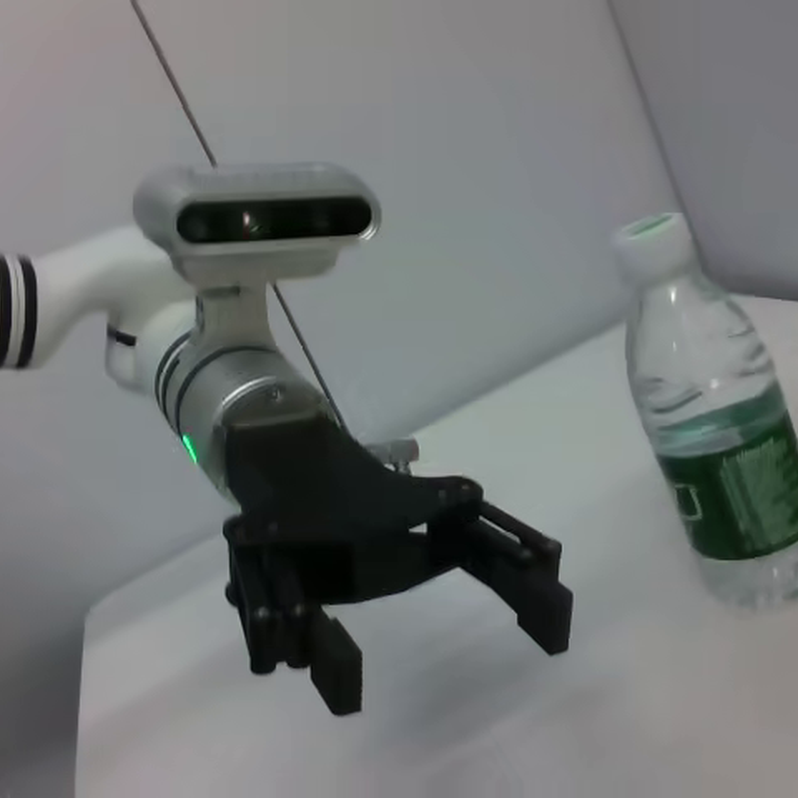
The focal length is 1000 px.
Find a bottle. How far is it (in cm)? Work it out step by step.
Pixel: (709, 399)
Edge pixels: (649, 218), (777, 604)
Apparent span = sqrt((777 - 649)^2 + (604 - 218)^2) = 407 px
True span ≈ 17.7 cm
Distance from the camera = focal length * true span / apparent span = 1000 * 17.7 / 407 = 43.5 cm
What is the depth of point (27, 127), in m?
0.77
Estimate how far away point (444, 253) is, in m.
0.88
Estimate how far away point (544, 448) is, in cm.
73.1
